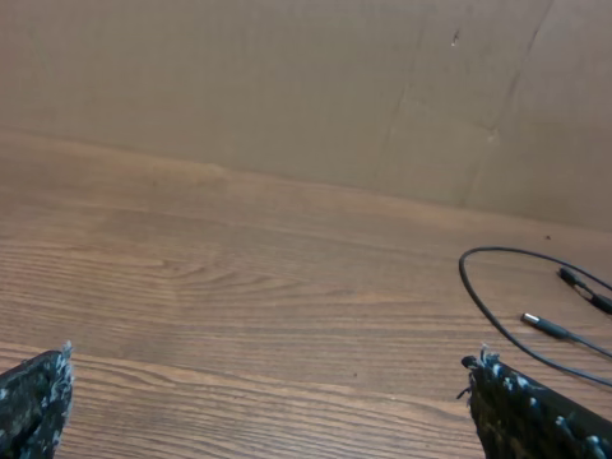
### How far from the point at (8, 135) is the point at (349, 111) (cm)?
49.0

### For this image, determine the depth of the point at (510, 41). Use cm.
55.4

### If I'm looking through this camera, how far away is the point at (8, 135) (cm)?
56.1

